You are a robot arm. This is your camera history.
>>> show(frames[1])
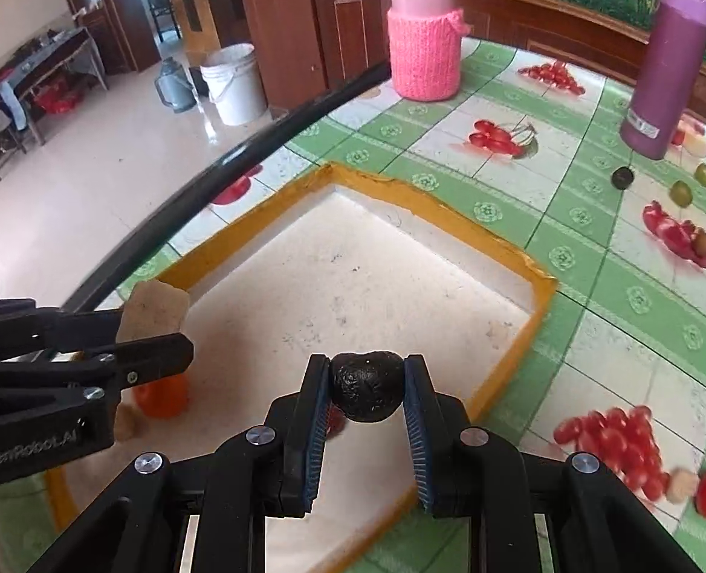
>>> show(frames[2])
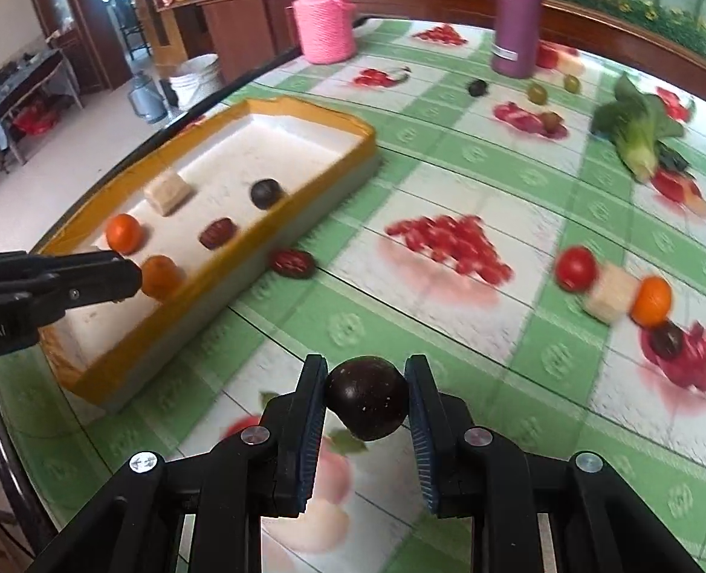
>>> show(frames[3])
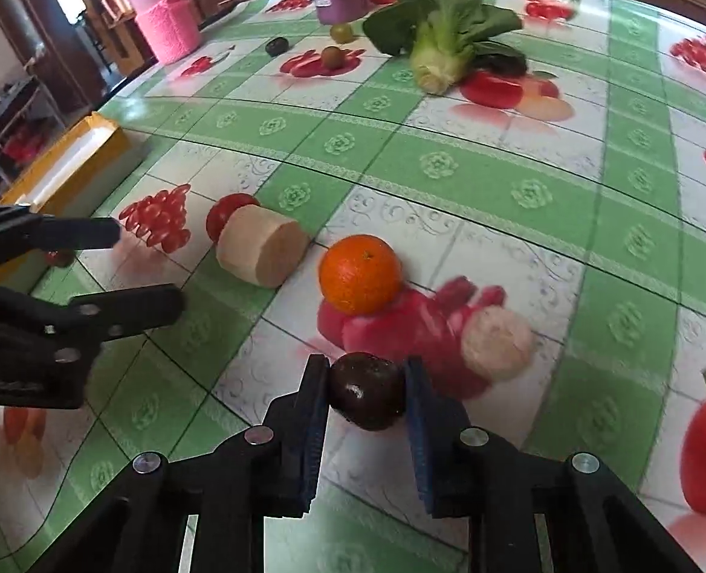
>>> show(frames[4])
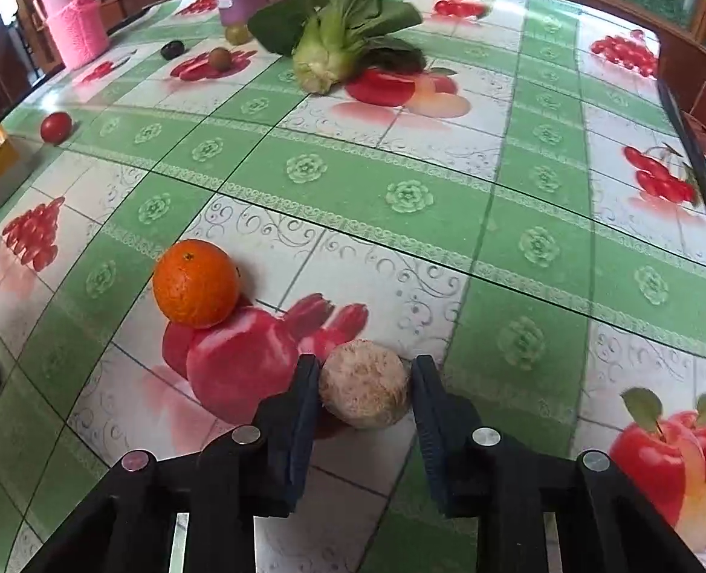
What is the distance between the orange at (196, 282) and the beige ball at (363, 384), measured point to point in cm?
6.9 cm
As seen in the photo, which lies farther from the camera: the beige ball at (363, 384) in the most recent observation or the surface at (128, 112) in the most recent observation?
the surface at (128, 112) in the most recent observation
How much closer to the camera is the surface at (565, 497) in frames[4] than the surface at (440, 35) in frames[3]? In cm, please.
16.0 cm
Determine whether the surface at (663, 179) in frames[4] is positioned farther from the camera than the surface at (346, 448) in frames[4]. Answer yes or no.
yes
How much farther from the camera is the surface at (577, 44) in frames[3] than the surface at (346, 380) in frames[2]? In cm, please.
14.7 cm
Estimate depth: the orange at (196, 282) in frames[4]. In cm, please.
12.6 cm
